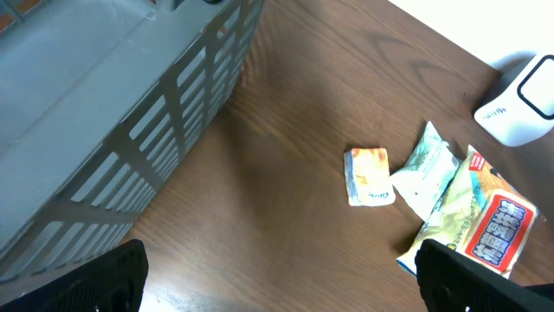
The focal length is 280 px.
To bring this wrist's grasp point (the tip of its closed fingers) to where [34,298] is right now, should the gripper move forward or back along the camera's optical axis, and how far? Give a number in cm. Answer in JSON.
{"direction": "back", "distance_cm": 3.6}

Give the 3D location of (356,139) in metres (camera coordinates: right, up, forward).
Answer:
(0.111, 0.024, 0.407)

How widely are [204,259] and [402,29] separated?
48.6 centimetres

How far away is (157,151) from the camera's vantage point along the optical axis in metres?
0.192

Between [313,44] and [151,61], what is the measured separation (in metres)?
0.392

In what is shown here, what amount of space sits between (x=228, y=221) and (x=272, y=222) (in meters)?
0.053

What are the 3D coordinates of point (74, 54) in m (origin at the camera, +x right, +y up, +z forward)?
(-0.245, 0.122, 0.331)

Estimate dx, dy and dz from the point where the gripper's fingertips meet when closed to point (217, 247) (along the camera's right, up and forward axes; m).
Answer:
(-0.071, -0.072, 0.232)

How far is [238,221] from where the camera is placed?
0.341 meters

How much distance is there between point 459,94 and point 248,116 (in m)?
0.364

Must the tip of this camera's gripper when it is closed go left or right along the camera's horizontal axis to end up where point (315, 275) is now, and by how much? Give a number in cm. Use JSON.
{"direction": "right", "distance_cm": 4.5}

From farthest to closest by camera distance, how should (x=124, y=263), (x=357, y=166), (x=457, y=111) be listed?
(x=457, y=111), (x=357, y=166), (x=124, y=263)

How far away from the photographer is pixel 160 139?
184mm

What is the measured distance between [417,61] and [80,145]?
0.515 metres

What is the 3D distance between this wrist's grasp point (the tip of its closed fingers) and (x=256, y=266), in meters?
0.255

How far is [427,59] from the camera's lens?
482 millimetres

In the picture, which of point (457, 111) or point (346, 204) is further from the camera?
point (457, 111)

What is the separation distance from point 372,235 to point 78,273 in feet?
1.168

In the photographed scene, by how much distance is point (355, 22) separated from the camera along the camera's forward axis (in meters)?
0.470

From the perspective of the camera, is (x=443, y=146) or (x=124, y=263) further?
(x=443, y=146)

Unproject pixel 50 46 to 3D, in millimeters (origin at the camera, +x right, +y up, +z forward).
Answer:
(-270, 130, 327)

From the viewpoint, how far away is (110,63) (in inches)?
3.34

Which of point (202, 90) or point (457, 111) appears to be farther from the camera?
point (457, 111)

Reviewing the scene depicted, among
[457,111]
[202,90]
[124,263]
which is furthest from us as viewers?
[457,111]

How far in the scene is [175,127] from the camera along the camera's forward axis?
0.196 metres

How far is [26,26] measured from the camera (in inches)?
12.73

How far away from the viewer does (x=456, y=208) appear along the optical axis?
357mm
